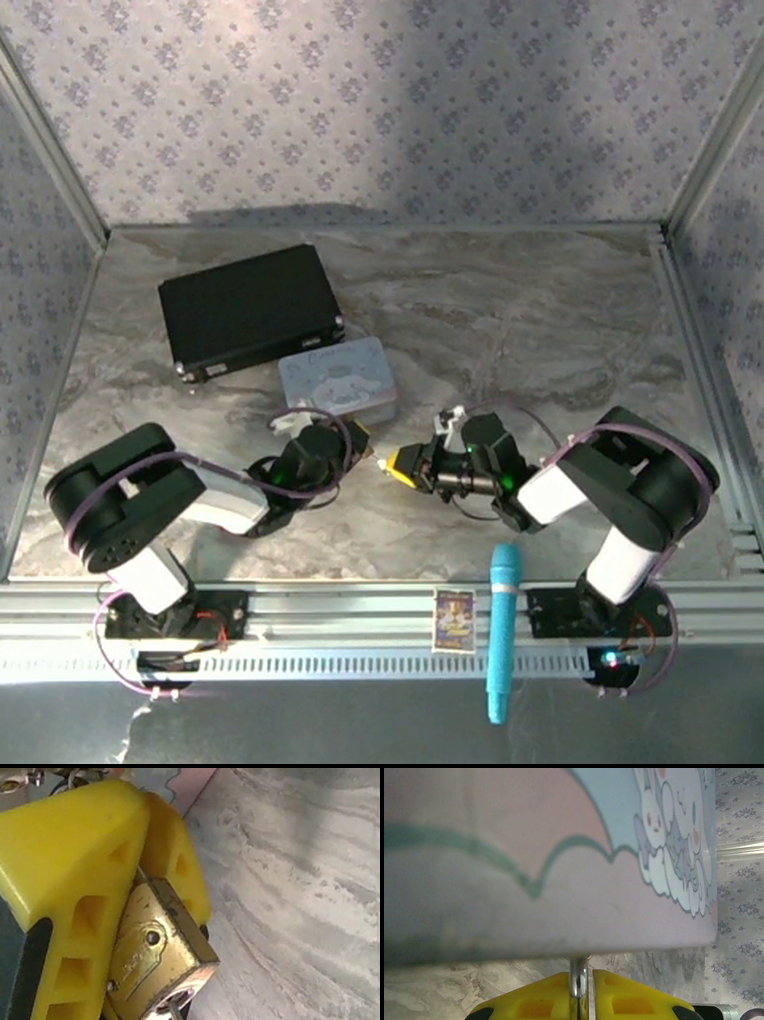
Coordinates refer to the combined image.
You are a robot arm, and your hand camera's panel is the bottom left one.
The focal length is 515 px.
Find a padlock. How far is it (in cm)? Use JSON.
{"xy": [158, 957], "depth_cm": 11.3}
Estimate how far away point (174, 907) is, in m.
0.117
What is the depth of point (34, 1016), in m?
0.109
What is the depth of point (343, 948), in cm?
11.9
